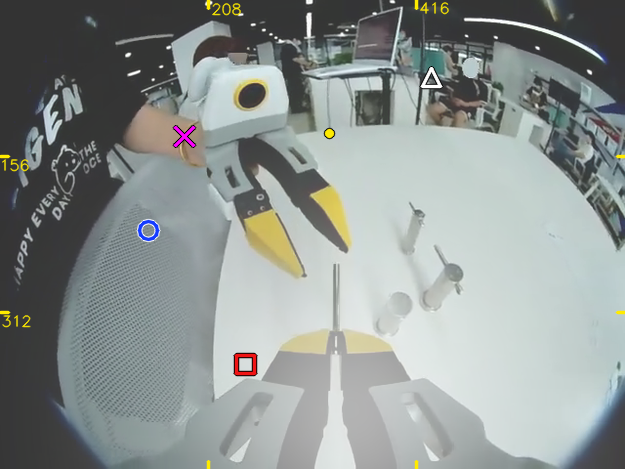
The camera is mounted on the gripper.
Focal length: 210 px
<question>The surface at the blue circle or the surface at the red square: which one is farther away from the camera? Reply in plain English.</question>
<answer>The surface at the blue circle.</answer>
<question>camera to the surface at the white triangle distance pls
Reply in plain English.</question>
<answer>Maybe 116.2 centimetres.</answer>
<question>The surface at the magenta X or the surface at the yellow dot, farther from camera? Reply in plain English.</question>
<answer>The surface at the yellow dot is deeper.</answer>
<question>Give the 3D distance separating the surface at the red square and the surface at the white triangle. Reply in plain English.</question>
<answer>Best guess: 201.4 centimetres.</answer>
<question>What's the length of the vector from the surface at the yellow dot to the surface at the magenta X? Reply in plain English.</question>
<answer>Roughly 39.9 centimetres.</answer>
